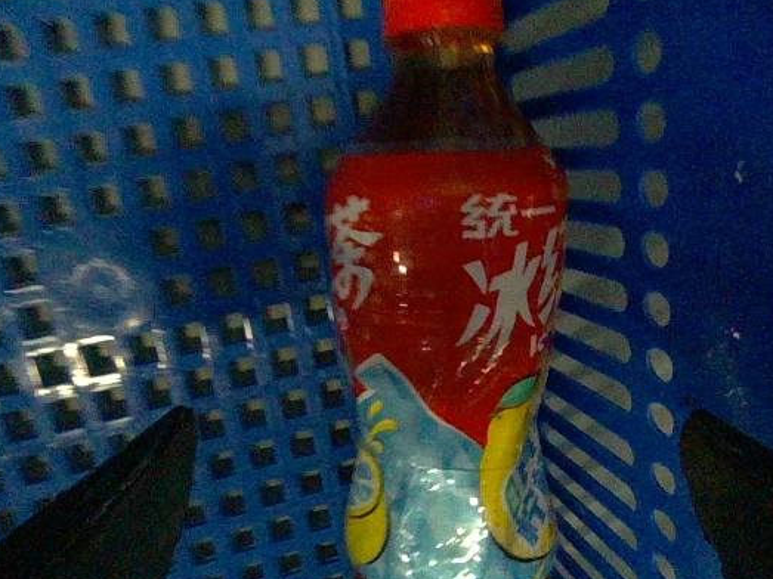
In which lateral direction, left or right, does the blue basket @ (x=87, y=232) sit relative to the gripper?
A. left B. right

A

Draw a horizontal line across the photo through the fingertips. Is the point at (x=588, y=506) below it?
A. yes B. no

A

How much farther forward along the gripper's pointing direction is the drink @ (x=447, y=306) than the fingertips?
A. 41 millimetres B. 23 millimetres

A

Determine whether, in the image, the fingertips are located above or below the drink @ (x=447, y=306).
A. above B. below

B

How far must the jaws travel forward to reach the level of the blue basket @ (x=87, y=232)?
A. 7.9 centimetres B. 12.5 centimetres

A

